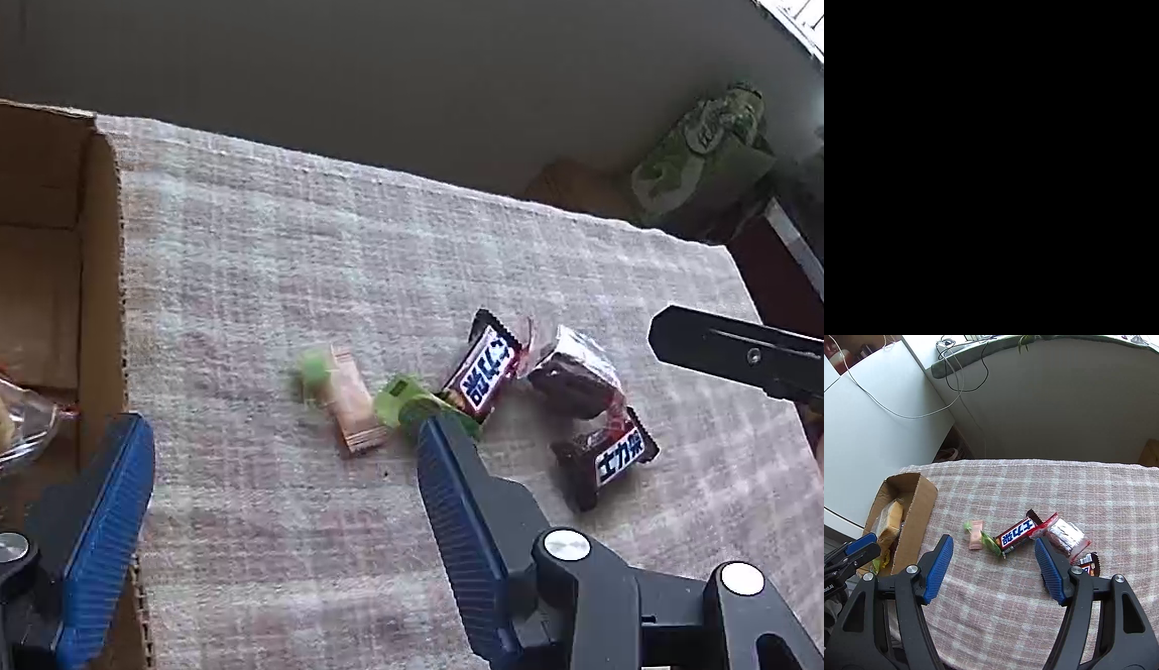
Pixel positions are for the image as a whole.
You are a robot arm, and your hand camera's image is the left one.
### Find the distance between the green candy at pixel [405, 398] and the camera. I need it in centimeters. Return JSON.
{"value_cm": 28.0}

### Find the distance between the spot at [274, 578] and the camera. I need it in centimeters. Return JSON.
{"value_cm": 22.2}

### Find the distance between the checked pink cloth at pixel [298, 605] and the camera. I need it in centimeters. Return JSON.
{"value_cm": 22.0}

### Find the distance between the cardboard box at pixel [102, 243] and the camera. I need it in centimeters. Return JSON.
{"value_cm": 20.3}

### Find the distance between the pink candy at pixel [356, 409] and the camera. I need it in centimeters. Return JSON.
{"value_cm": 27.3}

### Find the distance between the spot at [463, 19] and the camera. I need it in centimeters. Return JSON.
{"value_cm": 70.0}

